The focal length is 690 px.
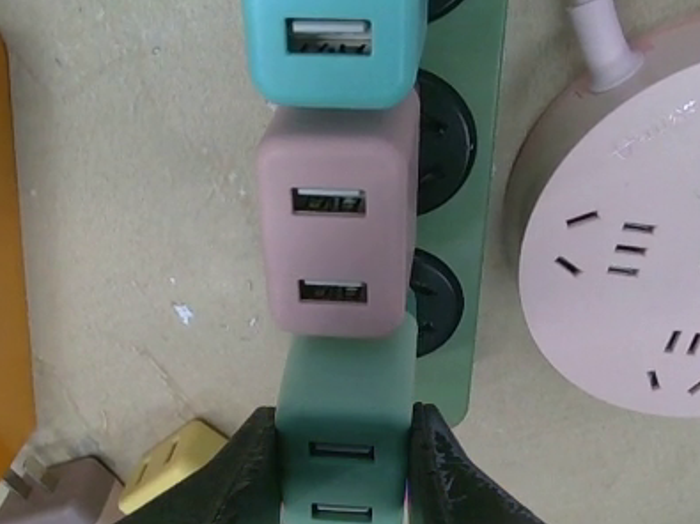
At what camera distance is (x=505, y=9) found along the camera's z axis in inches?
5.64

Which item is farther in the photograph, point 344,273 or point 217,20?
point 217,20

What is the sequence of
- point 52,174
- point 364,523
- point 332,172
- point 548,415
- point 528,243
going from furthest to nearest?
point 548,415 > point 52,174 > point 528,243 > point 364,523 > point 332,172

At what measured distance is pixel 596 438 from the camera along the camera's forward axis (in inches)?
9.58

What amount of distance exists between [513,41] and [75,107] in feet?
0.388

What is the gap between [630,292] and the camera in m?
0.176

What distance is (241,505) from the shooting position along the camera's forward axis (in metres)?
0.090

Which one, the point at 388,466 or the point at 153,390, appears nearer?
the point at 388,466

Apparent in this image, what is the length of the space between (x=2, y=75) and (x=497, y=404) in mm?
181

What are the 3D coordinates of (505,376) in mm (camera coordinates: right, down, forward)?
(53, 39, 232)

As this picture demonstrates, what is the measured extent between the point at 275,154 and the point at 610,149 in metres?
0.084

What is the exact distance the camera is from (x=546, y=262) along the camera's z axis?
0.173m

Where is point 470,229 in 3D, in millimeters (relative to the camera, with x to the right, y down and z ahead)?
(30, -8, 171)

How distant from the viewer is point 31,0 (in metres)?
0.180

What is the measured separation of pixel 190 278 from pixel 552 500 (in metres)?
0.163

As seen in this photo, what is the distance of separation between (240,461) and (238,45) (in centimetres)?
11.4

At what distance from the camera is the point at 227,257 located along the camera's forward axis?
0.216 meters

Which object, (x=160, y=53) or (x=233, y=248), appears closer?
(x=160, y=53)

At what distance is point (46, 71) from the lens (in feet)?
0.623

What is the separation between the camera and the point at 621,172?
0.158 meters

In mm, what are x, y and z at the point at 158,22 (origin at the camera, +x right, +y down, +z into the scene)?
(-48, -60, 180)

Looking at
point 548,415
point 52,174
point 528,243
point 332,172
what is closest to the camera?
point 332,172

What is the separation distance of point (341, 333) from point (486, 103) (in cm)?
6.3
